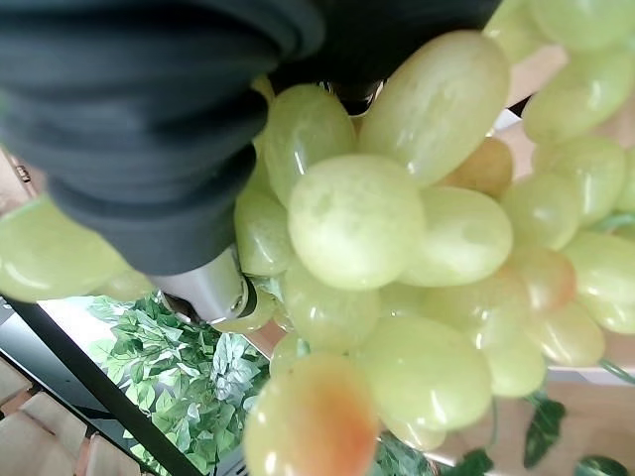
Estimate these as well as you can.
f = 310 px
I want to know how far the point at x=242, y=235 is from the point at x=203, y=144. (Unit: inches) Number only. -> 1.9
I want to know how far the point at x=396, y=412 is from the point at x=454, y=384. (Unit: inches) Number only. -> 0.8
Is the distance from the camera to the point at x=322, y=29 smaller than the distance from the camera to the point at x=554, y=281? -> Yes
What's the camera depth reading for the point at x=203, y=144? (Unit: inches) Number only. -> 2.8
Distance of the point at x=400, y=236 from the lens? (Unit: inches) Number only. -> 3.1
